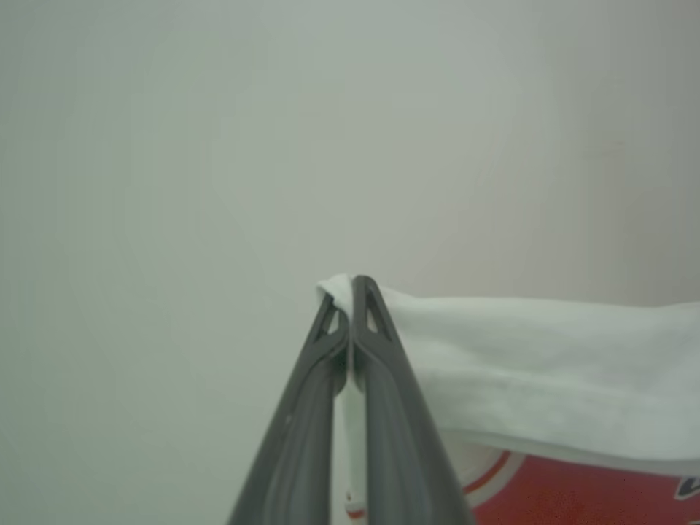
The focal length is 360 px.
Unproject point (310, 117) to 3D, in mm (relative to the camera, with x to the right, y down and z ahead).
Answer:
(-55, -207, 511)

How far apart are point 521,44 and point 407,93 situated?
0.211 metres

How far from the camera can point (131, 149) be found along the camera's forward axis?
18.94 inches

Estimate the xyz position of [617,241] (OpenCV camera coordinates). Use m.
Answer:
(0.439, -0.034, 0.569)

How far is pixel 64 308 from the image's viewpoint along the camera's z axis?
0.461 meters

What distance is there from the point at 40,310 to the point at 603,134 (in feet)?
2.913

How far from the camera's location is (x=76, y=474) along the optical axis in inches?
17.90

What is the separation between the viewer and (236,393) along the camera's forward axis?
46.1 cm

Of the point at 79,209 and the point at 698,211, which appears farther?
the point at 698,211

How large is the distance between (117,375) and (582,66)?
85.2cm

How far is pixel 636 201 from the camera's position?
1.898 feet

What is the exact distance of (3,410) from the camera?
41.6 centimetres

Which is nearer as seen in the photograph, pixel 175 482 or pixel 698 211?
pixel 175 482

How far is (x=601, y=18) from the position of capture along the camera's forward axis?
58.8cm

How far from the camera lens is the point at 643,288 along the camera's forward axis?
0.571m

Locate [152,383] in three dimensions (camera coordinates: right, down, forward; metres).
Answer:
(-0.270, 0.167, 0.467)

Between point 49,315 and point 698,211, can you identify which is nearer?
point 49,315

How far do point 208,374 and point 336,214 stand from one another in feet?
0.926

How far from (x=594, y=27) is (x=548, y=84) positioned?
144 mm

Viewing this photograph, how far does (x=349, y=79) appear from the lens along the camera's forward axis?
1.713 ft

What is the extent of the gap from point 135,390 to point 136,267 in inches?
6.62
